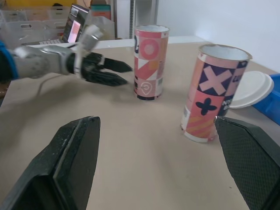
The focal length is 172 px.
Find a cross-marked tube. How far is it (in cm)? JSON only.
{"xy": [212, 92], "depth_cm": 23.5}
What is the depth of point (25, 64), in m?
0.33
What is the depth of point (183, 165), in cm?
25.4
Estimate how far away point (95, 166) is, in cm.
8.6
